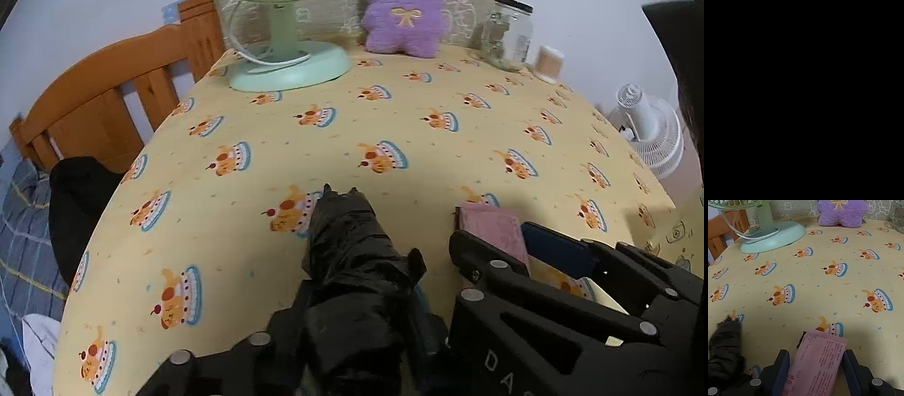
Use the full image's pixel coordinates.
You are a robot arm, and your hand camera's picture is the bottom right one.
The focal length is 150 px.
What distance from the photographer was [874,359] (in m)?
0.112

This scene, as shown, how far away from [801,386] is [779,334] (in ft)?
0.203

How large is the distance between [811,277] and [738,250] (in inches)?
9.96

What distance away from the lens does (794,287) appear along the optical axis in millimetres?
197

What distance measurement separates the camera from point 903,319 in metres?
0.136

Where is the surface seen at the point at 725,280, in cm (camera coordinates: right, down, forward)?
(-14.9, -3.7, 24.6)

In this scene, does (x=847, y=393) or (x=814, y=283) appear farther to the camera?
(x=814, y=283)

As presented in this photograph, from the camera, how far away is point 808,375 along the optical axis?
4.08 inches

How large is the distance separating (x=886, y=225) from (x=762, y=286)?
409mm

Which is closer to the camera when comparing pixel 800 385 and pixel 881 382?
pixel 881 382

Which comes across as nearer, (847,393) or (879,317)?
(847,393)

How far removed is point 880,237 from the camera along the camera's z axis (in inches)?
11.64

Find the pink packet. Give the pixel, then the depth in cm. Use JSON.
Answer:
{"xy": [815, 377], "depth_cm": 10.2}

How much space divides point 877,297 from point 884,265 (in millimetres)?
82

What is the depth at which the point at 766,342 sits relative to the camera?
14.1 centimetres

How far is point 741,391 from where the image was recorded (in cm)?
6.3

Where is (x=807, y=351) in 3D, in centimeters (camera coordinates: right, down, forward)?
(0.1, 4.4, 11.6)

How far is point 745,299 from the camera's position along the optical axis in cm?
19.6
